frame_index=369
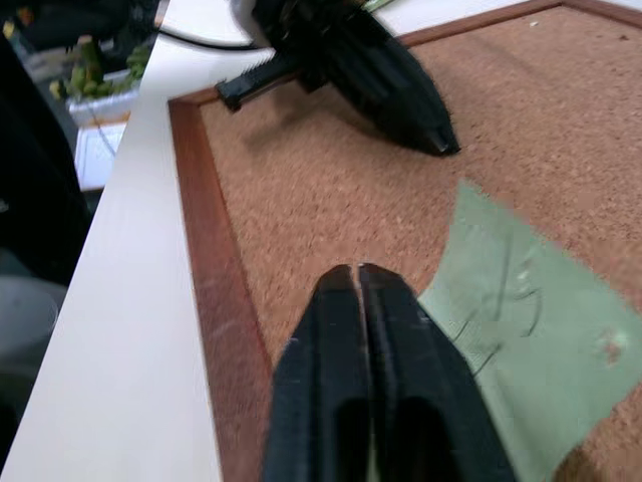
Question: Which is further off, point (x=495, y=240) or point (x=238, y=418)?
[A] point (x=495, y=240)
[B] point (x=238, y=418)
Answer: A

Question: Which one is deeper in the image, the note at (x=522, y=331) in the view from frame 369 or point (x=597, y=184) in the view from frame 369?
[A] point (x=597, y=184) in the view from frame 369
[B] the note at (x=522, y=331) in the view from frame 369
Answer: A

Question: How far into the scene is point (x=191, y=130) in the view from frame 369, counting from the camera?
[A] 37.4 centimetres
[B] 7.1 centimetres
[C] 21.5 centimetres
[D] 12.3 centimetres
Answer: C

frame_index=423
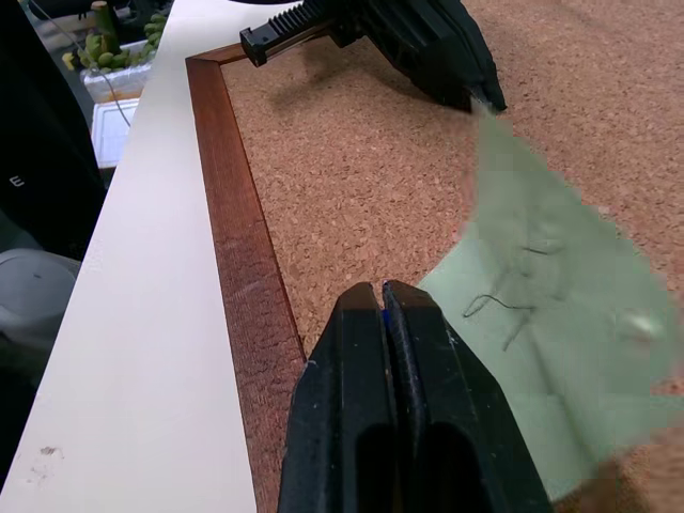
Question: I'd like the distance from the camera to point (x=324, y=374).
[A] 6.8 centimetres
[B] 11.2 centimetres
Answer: A

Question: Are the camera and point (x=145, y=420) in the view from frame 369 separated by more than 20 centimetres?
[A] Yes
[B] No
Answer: B

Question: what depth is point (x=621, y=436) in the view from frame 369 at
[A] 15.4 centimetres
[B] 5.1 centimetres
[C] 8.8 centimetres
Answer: C

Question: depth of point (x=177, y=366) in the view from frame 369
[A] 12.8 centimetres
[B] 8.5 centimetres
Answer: A

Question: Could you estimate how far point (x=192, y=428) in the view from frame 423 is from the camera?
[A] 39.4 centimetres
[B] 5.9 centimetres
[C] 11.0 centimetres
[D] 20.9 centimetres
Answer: C

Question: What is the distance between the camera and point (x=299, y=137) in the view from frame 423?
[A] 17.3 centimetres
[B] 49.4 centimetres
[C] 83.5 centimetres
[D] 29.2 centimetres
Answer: A

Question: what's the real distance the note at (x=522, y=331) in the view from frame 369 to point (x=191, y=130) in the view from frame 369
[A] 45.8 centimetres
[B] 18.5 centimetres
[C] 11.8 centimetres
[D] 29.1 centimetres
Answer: B

